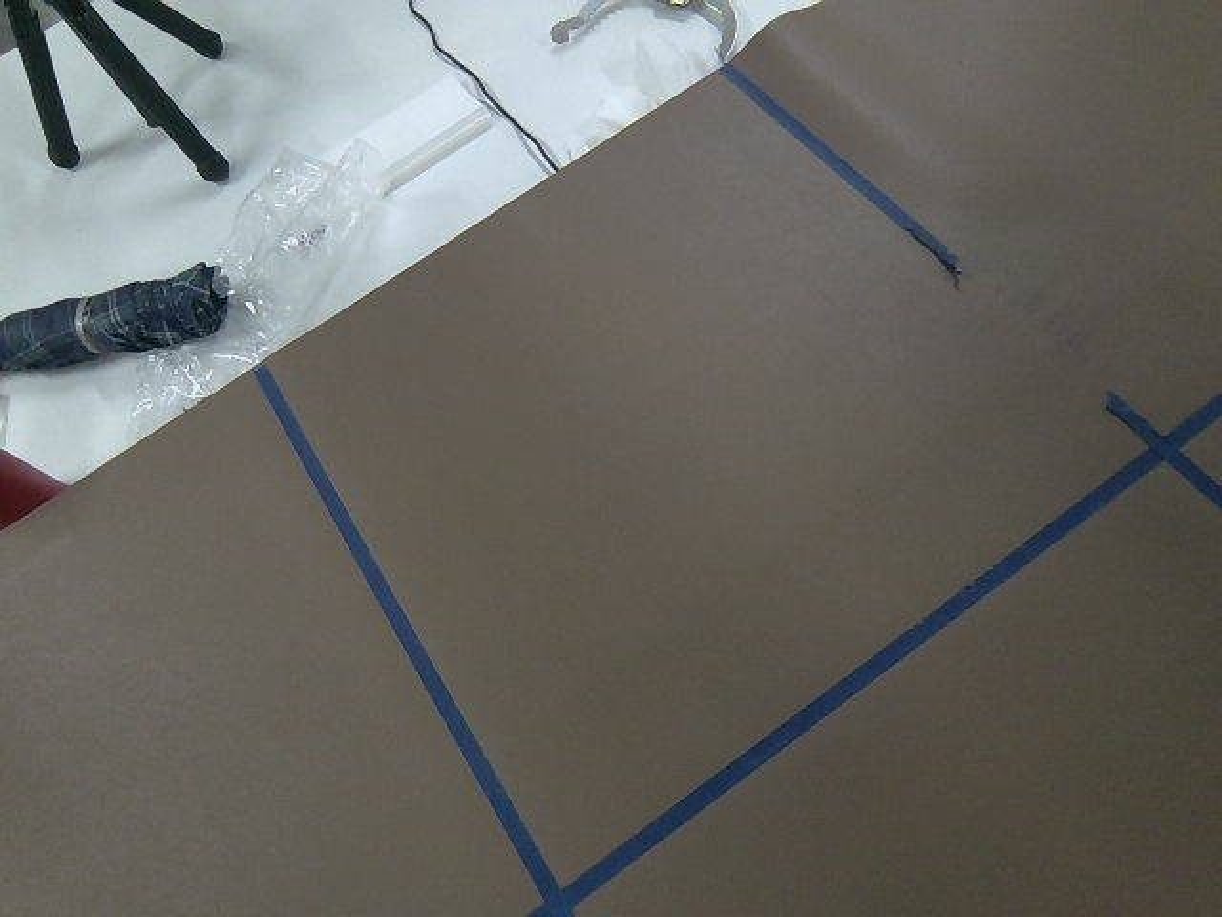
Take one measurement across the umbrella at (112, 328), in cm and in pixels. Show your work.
Real span ≈ 4.9 cm
Opposite edges: (104, 295), (119, 352)
Apparent span = √((119 − 104)² + (352 − 295)²) = 59 px
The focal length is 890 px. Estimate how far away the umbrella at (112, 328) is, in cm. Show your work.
Depth = focal length × real span ÷ apparent span = 890 × 4.9 ÷ 59 = 73.9 cm
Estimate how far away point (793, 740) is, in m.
0.457
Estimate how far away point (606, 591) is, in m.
0.507
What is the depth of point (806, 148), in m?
0.616
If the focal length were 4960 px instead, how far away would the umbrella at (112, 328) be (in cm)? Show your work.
Depth = focal length × real span ÷ apparent span = 4960 × 4.9 ÷ 59 = 411.9 cm
